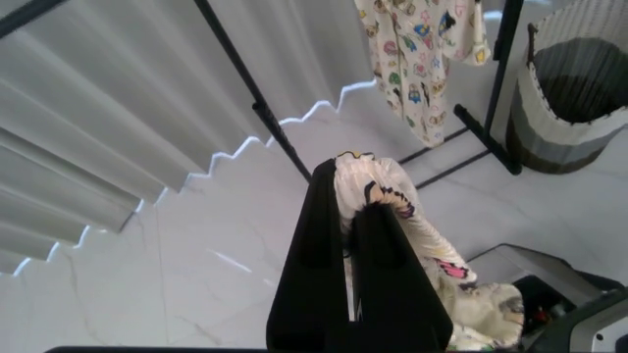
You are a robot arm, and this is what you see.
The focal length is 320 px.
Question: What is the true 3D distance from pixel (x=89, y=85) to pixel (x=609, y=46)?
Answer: It comes to 177.8 cm.

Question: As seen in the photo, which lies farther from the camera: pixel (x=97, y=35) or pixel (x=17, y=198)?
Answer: That would be pixel (x=17, y=198).

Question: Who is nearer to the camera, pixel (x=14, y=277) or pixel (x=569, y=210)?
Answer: Pixel (x=569, y=210), I think.

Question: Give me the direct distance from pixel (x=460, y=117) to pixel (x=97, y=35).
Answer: My estimate is 141.9 cm.

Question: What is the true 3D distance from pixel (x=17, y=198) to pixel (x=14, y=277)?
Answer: Somewhere around 71.7 cm.

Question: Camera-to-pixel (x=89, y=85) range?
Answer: Maybe 112.1 cm.

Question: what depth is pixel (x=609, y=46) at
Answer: About 103.3 cm from the camera.

